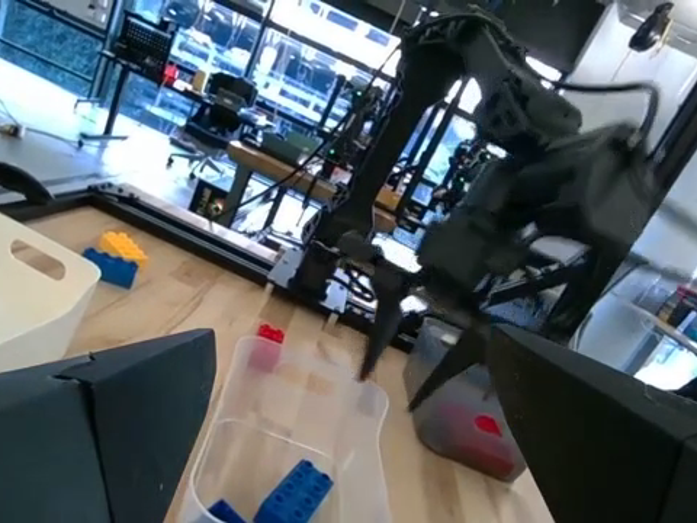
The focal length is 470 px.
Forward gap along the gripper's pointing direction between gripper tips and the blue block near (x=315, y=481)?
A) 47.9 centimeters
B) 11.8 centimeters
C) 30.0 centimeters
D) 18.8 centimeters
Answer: D
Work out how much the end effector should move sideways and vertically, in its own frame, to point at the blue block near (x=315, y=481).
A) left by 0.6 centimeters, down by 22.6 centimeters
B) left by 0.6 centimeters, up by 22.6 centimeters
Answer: A
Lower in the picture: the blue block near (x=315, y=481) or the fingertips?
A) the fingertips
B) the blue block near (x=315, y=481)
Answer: B
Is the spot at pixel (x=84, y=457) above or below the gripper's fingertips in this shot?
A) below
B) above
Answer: A
